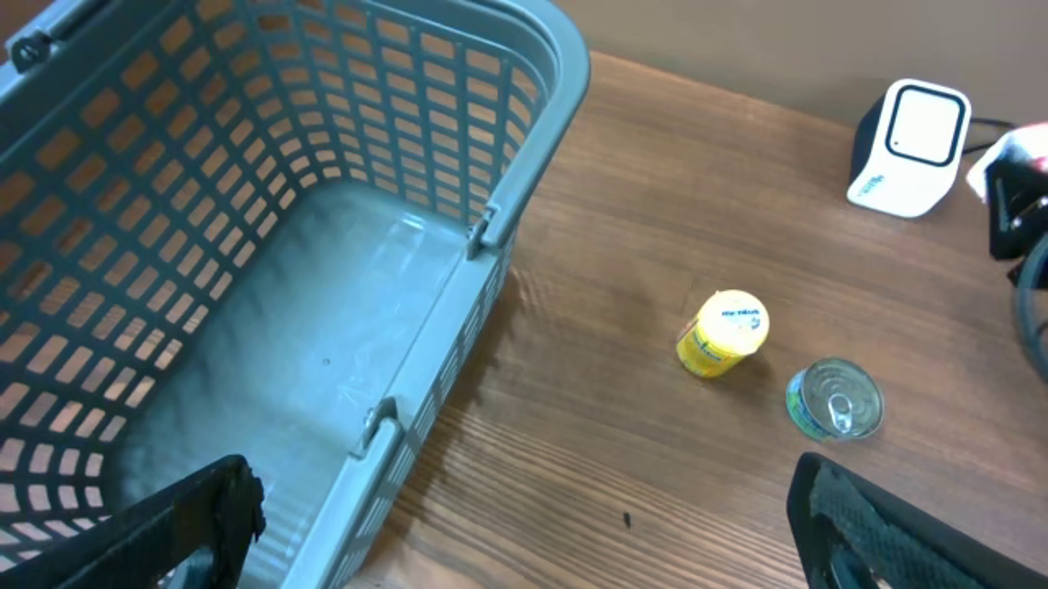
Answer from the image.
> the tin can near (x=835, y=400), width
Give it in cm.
around 8.2 centimetres
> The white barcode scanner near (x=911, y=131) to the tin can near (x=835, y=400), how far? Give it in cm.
around 31.4 centimetres
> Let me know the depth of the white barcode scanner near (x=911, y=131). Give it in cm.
around 56.5 centimetres
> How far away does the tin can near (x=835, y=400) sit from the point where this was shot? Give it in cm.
around 47.9 centimetres
